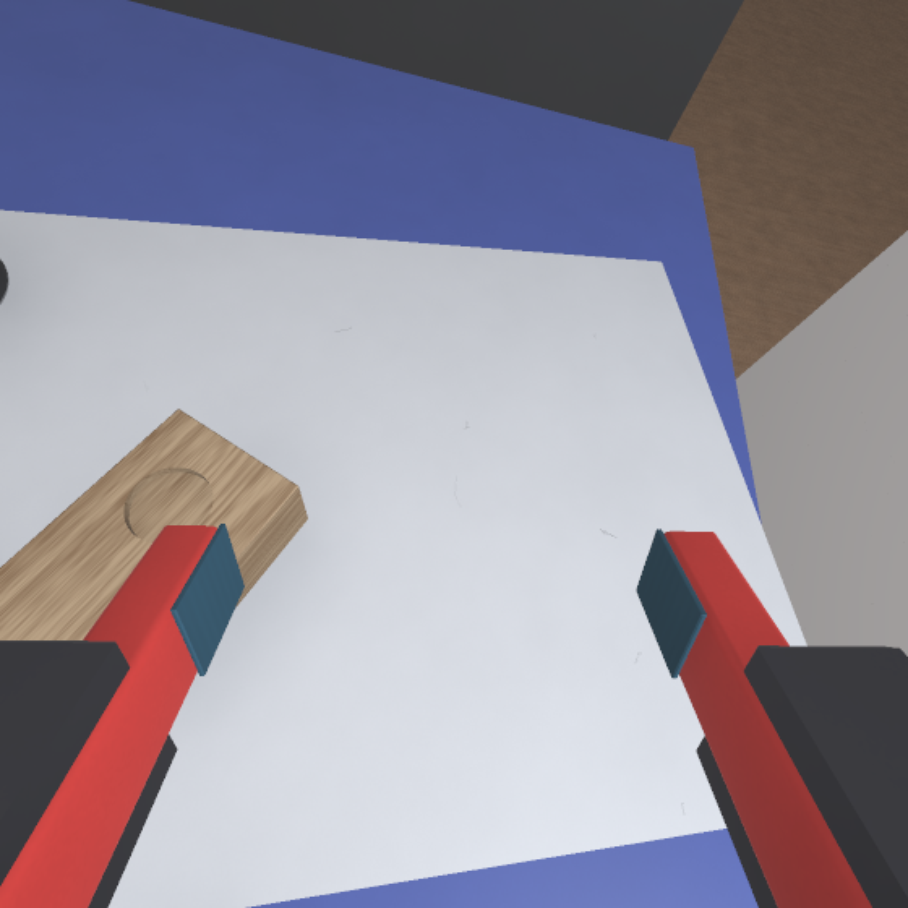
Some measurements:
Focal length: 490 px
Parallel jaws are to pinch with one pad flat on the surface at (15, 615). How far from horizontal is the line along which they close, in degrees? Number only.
90
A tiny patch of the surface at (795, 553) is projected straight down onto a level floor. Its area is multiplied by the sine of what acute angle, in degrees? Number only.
0
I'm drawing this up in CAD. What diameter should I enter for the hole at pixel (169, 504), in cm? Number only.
2.9
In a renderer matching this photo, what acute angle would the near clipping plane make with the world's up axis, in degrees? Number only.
61
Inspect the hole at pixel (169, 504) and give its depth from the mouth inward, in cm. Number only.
0.5
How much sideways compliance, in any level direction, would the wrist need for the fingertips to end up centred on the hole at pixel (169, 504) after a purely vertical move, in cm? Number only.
9.5
